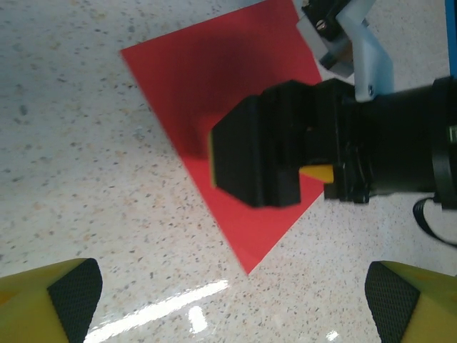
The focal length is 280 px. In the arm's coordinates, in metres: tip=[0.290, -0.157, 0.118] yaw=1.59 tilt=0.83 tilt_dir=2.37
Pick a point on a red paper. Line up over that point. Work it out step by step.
Red paper: at (194, 71)
Going straight down, the gripper lands at: (131, 233)
Gap right in the image ≈ 0.044 m
Gap up in the image ≈ 0.120 m
Image right, in the arm's axes = (cos(yaw), sin(yaw)) = (cos(1.59), sin(1.59)) = (-0.019, 1.000)
Image up, in the arm's axes = (-sin(yaw), cos(yaw)) = (-1.000, -0.019)
Move = gap right * image right + gap up * image up = 0.044 * (-0.019, 1.000) + 0.120 * (-1.000, -0.019) = (-0.121, 0.042) m
Target = tip + move = (0.290, -0.157) + (-0.121, 0.042) = (0.169, -0.115) m
Length of the move = sqrt((-0.121)^2 + 0.042^2) = 0.128 m
Lined up before moving (within 0.02 m)? 0.128 >= 0.02, so no
